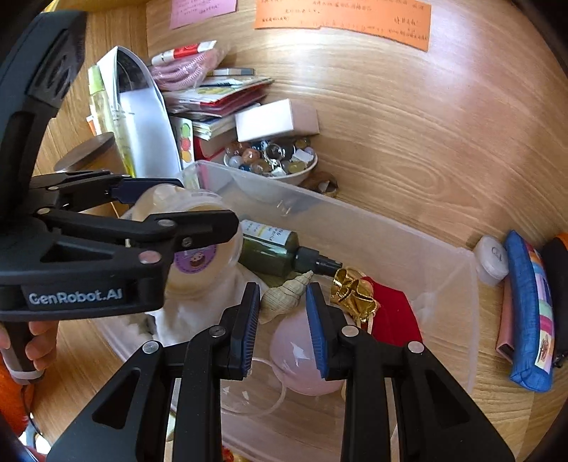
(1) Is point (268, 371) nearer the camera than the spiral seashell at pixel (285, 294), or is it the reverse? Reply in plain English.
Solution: Looking at point (268, 371) and the spiral seashell at pixel (285, 294), what sits nearer the lens is the spiral seashell at pixel (285, 294).
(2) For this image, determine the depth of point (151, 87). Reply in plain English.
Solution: Looking through the camera, point (151, 87) is about 0.157m away.
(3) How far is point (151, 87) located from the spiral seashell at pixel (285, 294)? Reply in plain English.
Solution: From point (151, 87) to the spiral seashell at pixel (285, 294) it is 0.231m.
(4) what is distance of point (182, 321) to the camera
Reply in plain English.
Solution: In this image, the depth of point (182, 321) is roughly 0.105m.
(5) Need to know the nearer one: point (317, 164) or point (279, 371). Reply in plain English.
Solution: Of point (279, 371) and point (317, 164), the one nearer the lens is point (279, 371).
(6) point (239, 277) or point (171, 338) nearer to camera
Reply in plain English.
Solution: From the camera's viewpoint, the closer of point (239, 277) and point (171, 338) is point (171, 338).
